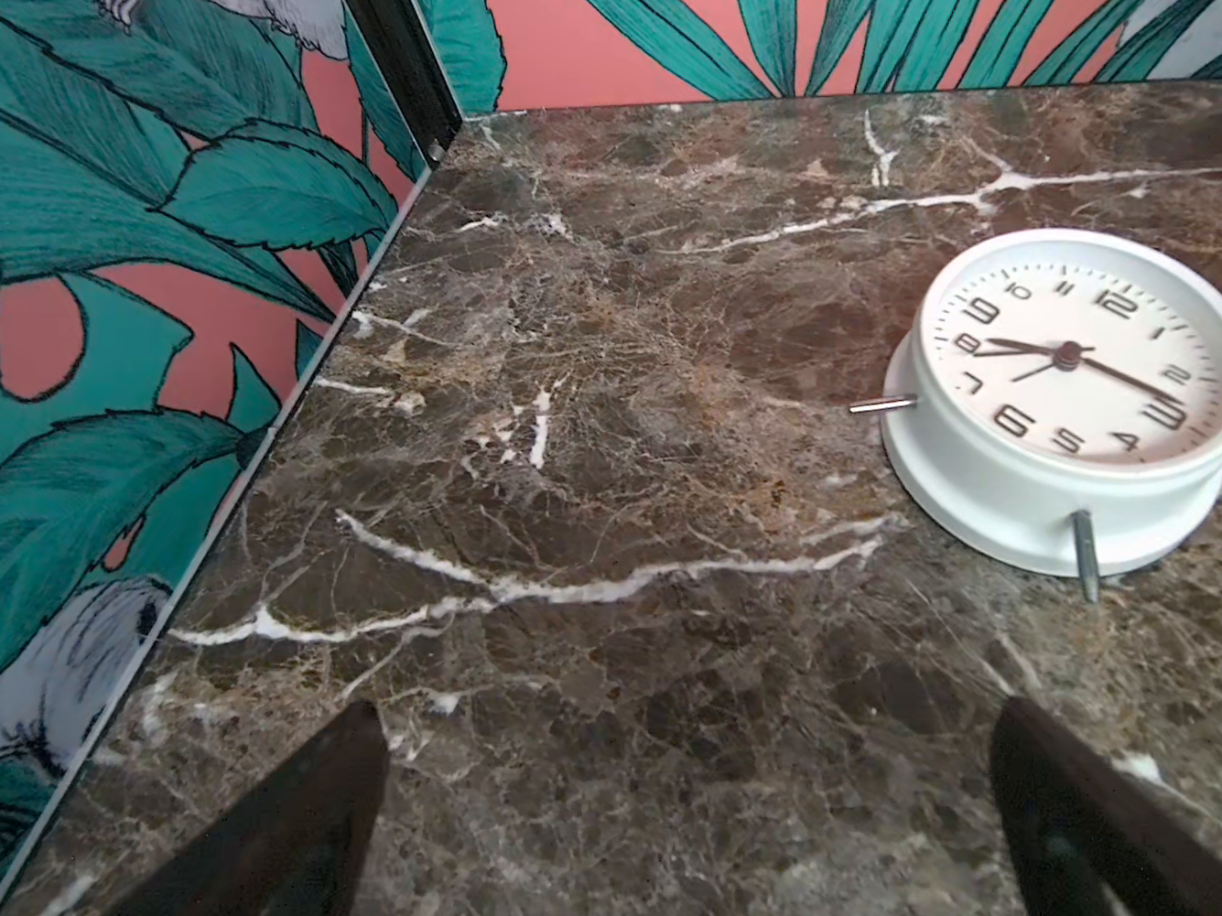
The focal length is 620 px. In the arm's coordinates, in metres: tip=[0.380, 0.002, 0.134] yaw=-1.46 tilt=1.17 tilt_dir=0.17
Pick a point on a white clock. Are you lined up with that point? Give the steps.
White clock: pixel (1076, 365)
Going straight down, the gripper lands at: (733, 833)
Offset right in the picture ≈ 0.127 m
Offset up in the picture ≈ 0.114 m
Picture right, in the arm's axes = (cos(yaw), sin(yaw)) = (cos(-1.46), sin(-1.46)) = (0.111, -0.994)
Picture up, in the arm's axes = (-sin(yaw), cos(yaw)) = (0.994, 0.111)
Move = offset right × picture right + offset up × picture up = 0.127 × (0.111, -0.994) + 0.114 × (0.994, 0.111) = (0.127, -0.114) m
New position = tip + move = (0.380, 0.002) + (0.127, -0.114) = (0.507, -0.112) m
Distance to move = √(0.127² + (-0.114)²) = 0.171 m
Lined up (within 0.02 m)? 0.171 ≥ 0.02, so no
